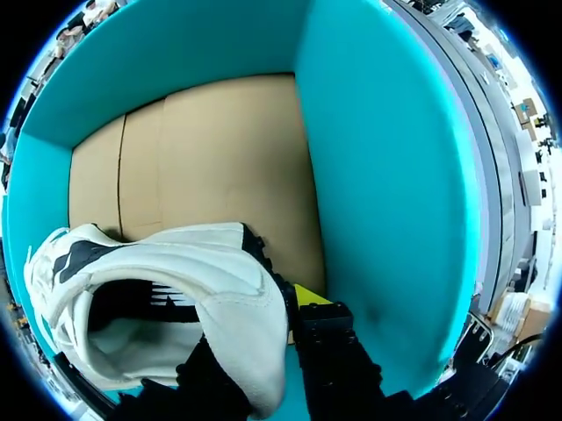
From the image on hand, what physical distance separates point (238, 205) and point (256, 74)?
0.143m

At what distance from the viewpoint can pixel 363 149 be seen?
7.5 centimetres

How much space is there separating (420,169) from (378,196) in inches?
1.08

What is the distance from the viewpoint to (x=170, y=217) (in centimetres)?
15.0

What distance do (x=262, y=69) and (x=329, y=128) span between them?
0.115 meters

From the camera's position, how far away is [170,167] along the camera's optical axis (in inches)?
5.92

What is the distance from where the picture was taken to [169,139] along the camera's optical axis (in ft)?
0.493

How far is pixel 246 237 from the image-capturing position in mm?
127

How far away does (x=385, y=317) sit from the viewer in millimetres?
68

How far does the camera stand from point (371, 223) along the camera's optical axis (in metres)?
0.080

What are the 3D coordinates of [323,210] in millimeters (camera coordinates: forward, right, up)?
(148, 36, 4)

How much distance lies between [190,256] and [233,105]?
14.8 cm

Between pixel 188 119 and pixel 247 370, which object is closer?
pixel 247 370

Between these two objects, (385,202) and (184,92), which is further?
(184,92)

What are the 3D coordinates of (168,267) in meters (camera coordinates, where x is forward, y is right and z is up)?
(0.069, -0.049, -0.023)

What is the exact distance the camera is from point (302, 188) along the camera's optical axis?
15.9 centimetres

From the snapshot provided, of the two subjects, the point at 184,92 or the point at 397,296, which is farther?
the point at 184,92

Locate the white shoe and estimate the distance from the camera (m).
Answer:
(219, 272), 0.074 m
